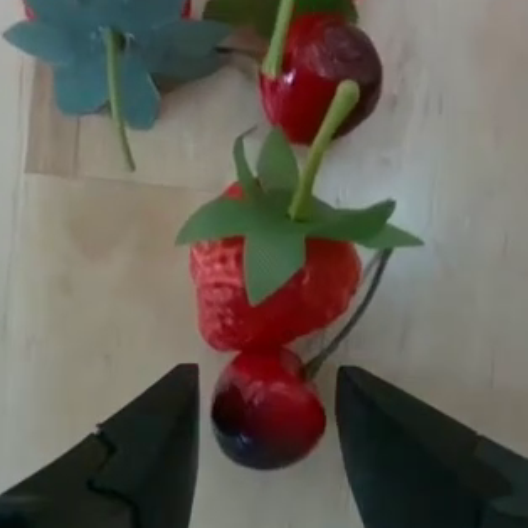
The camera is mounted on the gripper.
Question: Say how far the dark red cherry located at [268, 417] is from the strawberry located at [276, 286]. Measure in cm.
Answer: 2.4 cm

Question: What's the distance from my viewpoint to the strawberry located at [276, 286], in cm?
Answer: 9.2 cm

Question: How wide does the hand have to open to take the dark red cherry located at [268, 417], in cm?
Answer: 2.0 cm

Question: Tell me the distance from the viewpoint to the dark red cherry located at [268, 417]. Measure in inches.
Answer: 3.9 in

